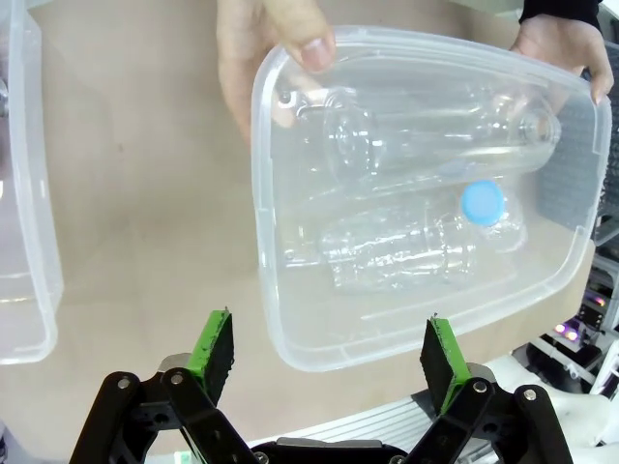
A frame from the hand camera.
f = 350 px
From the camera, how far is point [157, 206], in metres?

Approx. 0.329 m.

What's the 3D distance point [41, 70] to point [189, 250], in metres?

Approx. 0.253 m.

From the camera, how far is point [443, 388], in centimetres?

Approx. 10.8 cm.

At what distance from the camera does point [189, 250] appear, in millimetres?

Approx. 353 mm.

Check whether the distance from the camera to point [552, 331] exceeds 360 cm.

No.

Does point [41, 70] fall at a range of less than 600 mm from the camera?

Yes.

